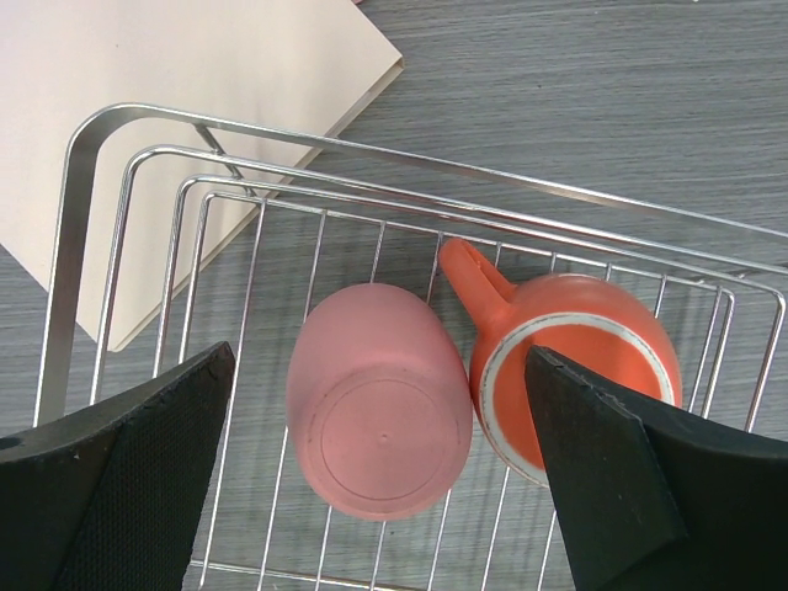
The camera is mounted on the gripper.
Question: If the image were flipped left-to-right, on which side of the orange cup located at <581, 317> would the pink cup located at <378, 394> be, left or right?
Answer: Right

Question: Would denying that the pink cup located at <378, 394> is to the left of the orange cup located at <581, 317> be a mistake?
Answer: Yes

